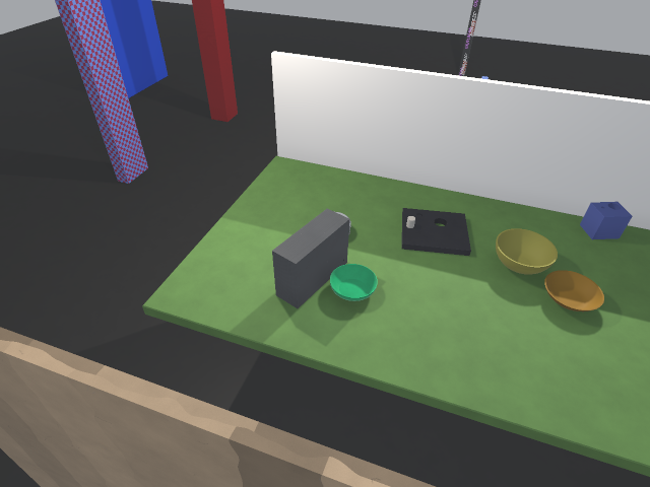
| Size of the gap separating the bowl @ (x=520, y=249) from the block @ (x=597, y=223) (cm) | 17 |
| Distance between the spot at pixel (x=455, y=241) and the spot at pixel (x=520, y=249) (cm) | 16 |
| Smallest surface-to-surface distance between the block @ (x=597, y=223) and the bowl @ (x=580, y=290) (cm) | 19 |
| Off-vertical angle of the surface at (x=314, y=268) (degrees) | 0 |
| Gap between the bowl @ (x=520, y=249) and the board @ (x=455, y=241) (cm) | 6 |
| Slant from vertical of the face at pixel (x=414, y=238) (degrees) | 90 |
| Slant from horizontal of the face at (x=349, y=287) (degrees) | 0 |
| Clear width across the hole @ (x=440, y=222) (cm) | 3 |
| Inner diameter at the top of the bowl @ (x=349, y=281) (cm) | 10 |
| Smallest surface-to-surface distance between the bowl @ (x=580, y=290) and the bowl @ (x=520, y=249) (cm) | 1 |
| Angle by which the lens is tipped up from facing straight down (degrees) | 49 |
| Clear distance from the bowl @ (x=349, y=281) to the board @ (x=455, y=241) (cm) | 13 |
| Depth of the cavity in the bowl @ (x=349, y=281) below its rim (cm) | 3 |
